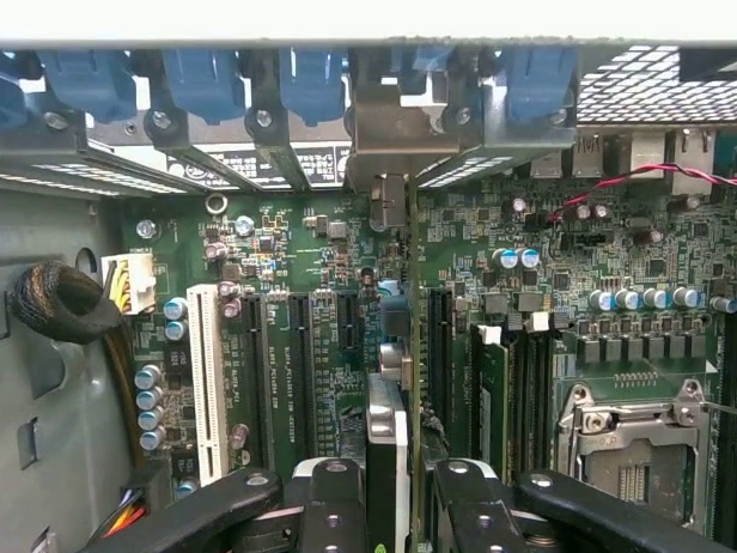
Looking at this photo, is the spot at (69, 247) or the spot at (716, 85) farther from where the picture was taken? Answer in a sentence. The spot at (69, 247) is the more distant one.
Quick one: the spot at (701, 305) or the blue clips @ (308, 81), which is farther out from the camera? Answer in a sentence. The spot at (701, 305) is the more distant one.
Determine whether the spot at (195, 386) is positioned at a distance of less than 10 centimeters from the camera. No.
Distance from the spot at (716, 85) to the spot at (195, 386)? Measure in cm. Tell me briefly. Around 21.2 centimeters.
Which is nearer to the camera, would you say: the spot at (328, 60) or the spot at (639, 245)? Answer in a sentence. The closer one is the spot at (328, 60).
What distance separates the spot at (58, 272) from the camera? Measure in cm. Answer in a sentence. That's 15.3 centimeters.
